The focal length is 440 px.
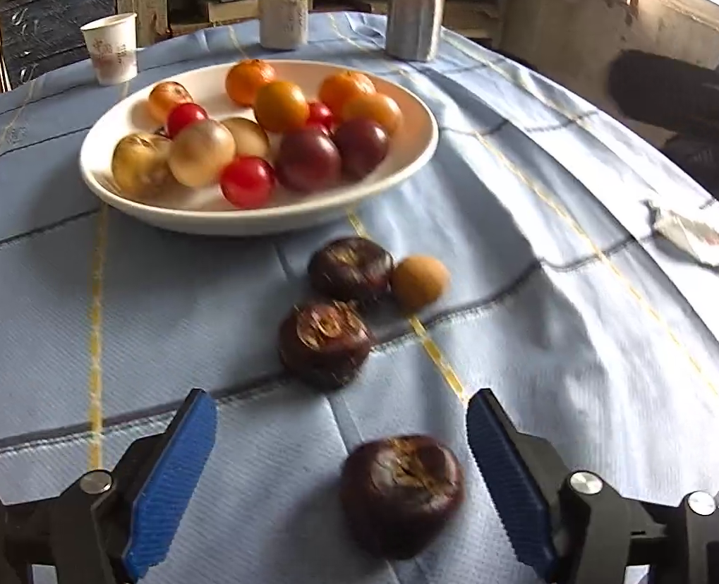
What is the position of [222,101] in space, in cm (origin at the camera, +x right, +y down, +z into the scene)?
(-12.3, -17.4, 35.4)

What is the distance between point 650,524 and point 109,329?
8.96 inches

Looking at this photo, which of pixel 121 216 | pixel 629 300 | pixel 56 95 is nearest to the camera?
pixel 629 300

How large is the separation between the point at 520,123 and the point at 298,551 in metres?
0.409

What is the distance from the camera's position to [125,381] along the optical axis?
17.5cm

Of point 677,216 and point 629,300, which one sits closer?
point 629,300

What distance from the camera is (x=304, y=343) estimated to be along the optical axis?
173 mm

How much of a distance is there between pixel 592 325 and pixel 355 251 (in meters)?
0.130

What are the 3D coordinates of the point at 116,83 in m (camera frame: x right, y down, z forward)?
(-0.299, -0.259, 0.432)

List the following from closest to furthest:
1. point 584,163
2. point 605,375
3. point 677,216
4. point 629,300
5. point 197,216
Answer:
1. point 605,375
2. point 197,216
3. point 629,300
4. point 677,216
5. point 584,163

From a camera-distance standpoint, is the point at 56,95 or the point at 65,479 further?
the point at 56,95

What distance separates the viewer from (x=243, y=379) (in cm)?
18.2

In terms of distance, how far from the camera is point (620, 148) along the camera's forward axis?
1.198 ft

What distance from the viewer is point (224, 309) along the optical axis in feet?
0.681

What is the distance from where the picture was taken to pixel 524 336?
20.5 cm

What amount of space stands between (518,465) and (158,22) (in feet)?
4.866

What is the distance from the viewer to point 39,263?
0.219 meters

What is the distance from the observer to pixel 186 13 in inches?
45.38

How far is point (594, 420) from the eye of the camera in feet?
0.543

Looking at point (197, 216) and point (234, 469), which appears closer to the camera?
point (234, 469)

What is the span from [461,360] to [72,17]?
1.428 metres

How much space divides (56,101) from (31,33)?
0.926 m

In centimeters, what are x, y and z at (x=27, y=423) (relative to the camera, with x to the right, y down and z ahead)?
(-15.2, 6.2, 15.1)
